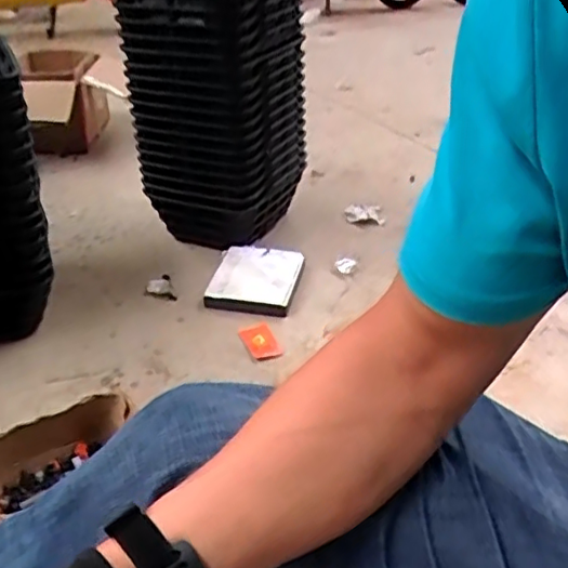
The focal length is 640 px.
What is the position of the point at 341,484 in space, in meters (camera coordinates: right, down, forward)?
(0.032, 0.113, 0.357)

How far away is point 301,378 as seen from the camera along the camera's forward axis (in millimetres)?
388

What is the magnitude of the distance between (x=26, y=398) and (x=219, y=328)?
0.338m

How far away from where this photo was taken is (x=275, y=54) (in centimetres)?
123.8

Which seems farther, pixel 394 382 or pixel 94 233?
pixel 94 233

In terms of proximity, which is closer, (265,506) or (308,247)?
(265,506)

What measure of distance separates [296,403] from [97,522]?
0.191 m

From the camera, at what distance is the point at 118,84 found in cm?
205.1

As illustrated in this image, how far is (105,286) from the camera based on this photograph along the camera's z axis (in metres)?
1.238

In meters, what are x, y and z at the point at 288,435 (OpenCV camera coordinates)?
(0.002, 0.086, 0.361)

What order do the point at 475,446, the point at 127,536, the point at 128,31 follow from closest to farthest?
the point at 127,536 → the point at 475,446 → the point at 128,31

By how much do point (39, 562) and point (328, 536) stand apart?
228 mm

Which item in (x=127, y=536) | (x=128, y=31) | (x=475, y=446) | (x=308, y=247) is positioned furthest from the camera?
(x=308, y=247)

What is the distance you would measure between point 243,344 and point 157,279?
0.893 ft

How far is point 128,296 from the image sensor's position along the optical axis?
3.927ft

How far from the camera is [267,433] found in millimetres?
368

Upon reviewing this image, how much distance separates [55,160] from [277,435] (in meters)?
1.673

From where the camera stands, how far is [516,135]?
27.5 cm

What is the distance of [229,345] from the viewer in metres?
1.087

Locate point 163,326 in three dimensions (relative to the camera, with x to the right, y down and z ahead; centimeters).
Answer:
(-21.2, 7.5, 112.7)

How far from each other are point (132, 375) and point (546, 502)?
2.422ft

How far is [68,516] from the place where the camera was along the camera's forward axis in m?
0.463

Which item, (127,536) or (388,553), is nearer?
(127,536)
